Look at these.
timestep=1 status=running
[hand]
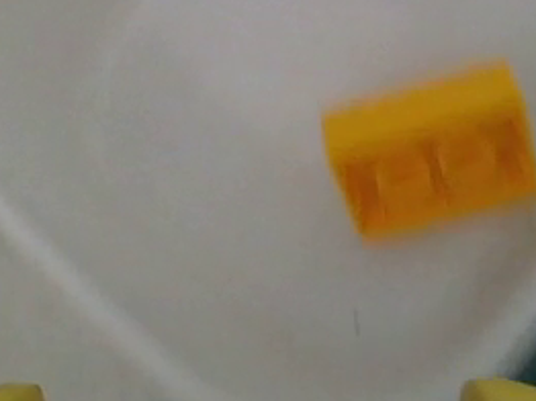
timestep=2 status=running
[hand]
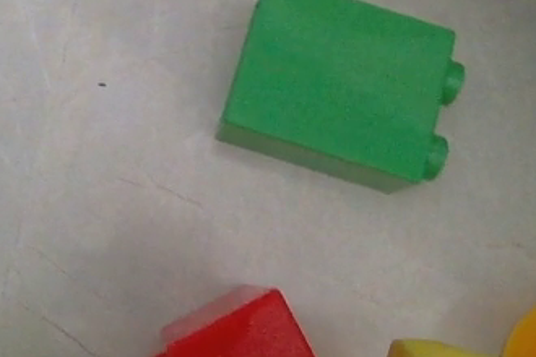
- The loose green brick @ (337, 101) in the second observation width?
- about 0.039 m
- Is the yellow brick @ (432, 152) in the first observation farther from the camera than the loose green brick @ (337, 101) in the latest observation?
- yes
